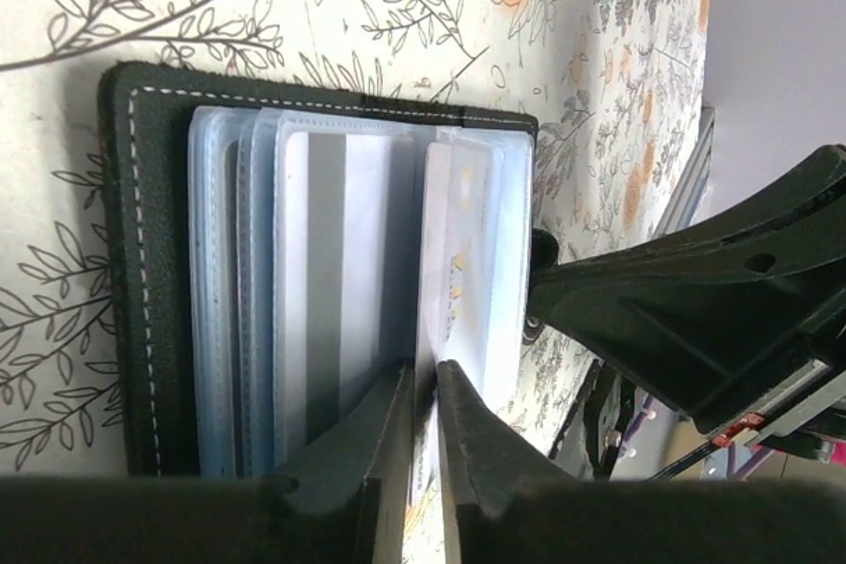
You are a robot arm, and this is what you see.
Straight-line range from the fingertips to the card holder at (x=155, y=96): 3 in.
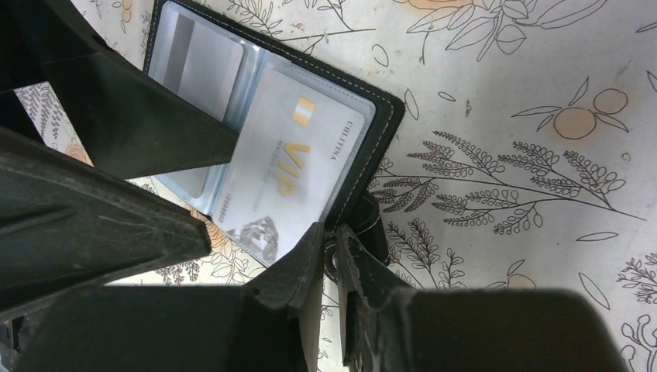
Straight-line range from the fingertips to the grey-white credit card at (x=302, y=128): 2 in.
